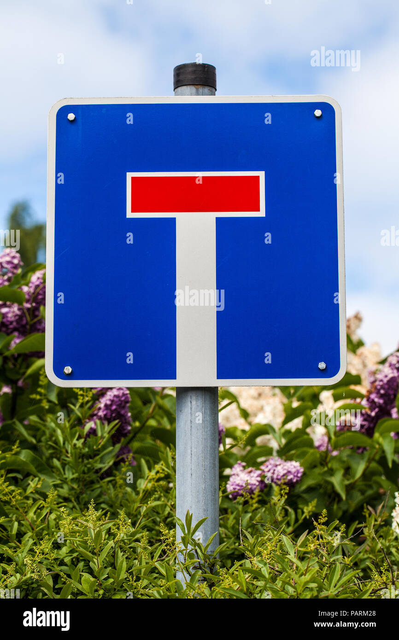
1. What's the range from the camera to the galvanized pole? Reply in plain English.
From the lens, the galvanized pole is about 1.2 m away.
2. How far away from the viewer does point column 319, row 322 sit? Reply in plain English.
The z-distance from the camera to point column 319, row 322 is 1.2 m.
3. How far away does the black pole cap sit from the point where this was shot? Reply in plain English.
The camera sees the black pole cap at a depth of 1.2 m.
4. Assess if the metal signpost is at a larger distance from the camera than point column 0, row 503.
No.
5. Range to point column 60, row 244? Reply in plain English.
The range from the camera to point column 60, row 244 is 1.2 m.
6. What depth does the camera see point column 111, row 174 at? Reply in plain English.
In camera coordinates, point column 111, row 174 has a depth of 1.2 m.
